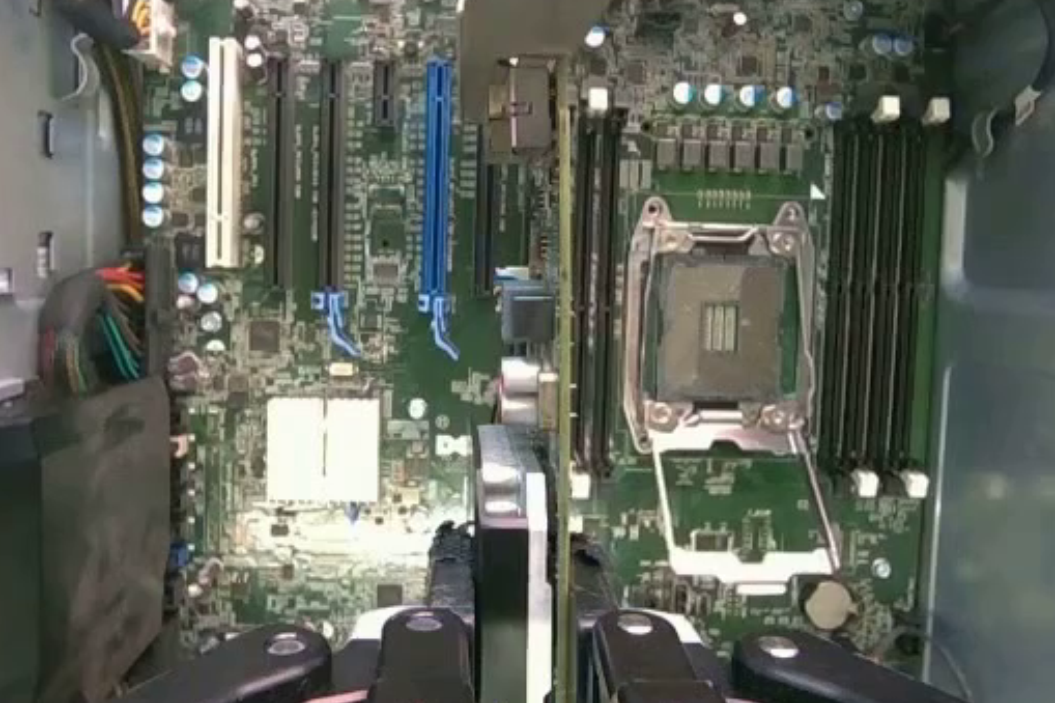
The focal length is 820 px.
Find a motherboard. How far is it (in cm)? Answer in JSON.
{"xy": [359, 260], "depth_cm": 32.4}
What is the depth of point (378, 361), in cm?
32.6
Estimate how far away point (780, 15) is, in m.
0.324
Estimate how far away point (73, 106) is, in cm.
27.8
